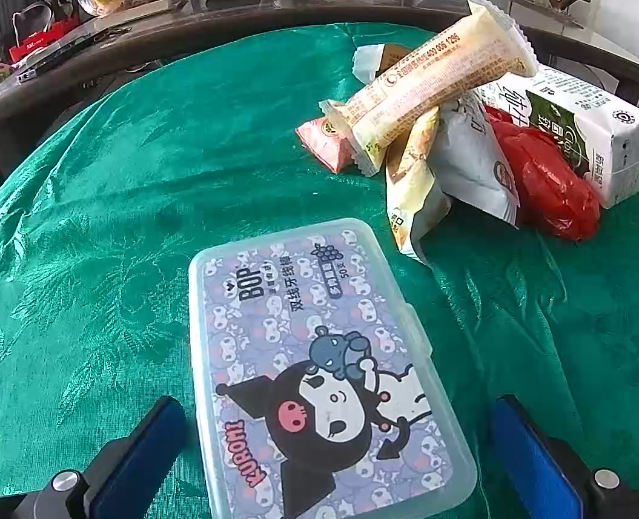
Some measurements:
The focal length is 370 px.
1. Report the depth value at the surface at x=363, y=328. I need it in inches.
3.6 inches
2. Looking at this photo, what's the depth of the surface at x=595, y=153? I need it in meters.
0.139 meters
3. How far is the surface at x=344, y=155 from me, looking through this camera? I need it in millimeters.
179 millimeters
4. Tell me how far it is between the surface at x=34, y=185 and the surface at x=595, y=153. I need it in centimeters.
34.8 centimeters
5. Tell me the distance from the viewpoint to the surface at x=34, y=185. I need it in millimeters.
210 millimeters
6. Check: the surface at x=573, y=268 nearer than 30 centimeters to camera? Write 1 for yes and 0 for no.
1
